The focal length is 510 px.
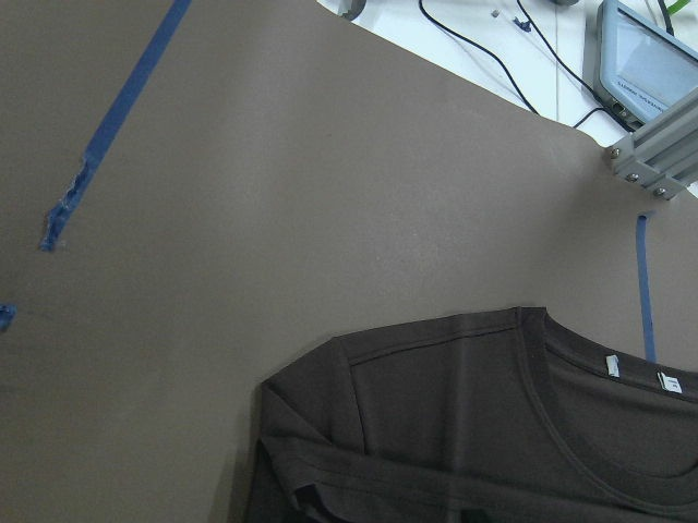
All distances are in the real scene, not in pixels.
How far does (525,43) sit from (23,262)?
2.173 ft

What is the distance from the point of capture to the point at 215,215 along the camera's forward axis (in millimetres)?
289

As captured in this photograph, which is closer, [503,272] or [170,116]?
[170,116]

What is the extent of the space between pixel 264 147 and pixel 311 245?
7.1 centimetres

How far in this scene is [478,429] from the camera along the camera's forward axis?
29.9 cm

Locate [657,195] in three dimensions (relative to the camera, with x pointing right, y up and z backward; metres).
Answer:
(0.278, 0.062, -0.458)

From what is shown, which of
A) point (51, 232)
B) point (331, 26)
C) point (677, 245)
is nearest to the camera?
point (51, 232)

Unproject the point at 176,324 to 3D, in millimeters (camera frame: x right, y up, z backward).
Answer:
(-88, -30, -257)

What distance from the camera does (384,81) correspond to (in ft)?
1.267

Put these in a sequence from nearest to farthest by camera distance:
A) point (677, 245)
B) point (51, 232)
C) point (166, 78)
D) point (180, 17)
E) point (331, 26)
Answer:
1. point (51, 232)
2. point (166, 78)
3. point (180, 17)
4. point (331, 26)
5. point (677, 245)

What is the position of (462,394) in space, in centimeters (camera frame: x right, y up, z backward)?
(6.8, -7.8, -30.5)

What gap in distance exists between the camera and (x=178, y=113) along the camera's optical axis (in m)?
0.306

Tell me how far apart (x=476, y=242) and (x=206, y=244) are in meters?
0.185

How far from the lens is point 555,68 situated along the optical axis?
0.688 m

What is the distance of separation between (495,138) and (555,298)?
0.137m

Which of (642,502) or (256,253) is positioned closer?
(256,253)

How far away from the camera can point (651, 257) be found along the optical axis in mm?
427

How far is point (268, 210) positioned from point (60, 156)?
113 mm

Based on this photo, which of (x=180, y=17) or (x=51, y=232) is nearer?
(x=51, y=232)

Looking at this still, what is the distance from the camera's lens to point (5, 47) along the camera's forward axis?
11.02 inches

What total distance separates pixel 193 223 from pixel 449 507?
20.8 centimetres

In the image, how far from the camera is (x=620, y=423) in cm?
34.3

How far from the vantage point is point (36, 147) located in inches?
10.42
